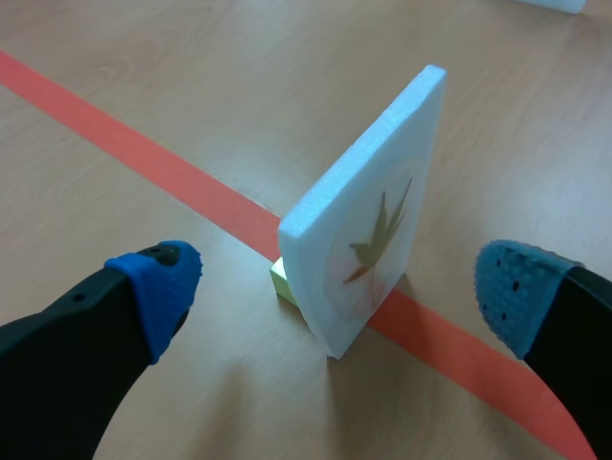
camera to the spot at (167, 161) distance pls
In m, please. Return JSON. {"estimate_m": 0.201}
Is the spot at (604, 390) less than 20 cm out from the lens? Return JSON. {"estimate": true}
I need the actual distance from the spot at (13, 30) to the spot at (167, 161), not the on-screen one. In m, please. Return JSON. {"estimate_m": 0.178}
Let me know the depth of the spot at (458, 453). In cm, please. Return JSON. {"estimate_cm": 12.7}
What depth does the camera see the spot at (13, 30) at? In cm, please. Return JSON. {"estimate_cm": 27.0}
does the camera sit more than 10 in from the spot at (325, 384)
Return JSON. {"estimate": false}
